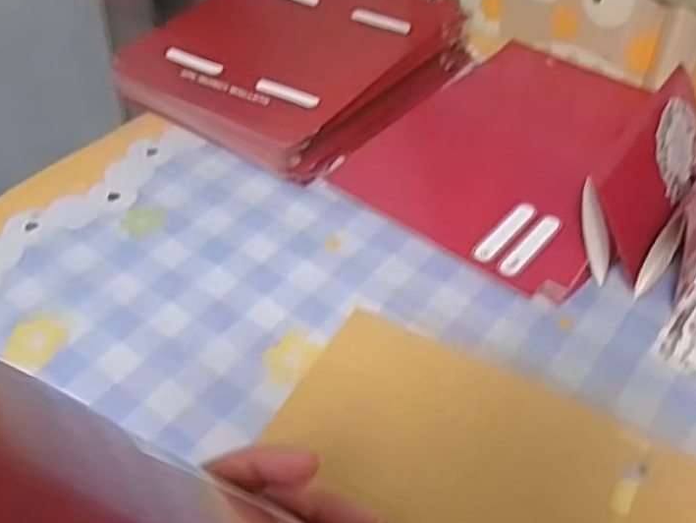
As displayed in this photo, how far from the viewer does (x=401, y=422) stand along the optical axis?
438 millimetres

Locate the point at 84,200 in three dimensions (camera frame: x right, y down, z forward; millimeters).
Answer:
(-188, -44, 562)

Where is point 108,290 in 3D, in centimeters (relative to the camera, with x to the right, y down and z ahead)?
(-15.3, 1.8, 50.6)

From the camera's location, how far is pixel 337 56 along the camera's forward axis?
0.634 meters

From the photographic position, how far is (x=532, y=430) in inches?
17.22

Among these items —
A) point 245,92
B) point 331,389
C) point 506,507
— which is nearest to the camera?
point 506,507

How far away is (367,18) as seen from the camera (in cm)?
68.6

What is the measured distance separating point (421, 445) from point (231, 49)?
384mm

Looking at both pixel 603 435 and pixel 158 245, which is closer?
pixel 603 435

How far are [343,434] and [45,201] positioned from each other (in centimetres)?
28.3

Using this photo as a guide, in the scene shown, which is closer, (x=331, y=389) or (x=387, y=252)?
(x=331, y=389)

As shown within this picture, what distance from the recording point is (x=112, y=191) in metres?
0.569

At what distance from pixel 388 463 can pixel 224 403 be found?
99 mm

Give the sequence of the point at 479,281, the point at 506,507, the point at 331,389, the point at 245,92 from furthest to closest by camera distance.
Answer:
the point at 245,92 > the point at 479,281 > the point at 331,389 > the point at 506,507

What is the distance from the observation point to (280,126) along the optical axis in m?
0.586

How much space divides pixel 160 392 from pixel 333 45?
13.25 inches

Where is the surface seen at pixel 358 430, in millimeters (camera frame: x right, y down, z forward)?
(6, 92, 433)

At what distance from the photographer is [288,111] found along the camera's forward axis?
1.936ft

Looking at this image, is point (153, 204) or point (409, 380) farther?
point (153, 204)

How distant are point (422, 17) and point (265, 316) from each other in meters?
0.333

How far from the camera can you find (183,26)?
68.5 centimetres

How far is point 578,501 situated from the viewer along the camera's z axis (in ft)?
1.333

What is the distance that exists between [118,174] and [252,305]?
0.554ft
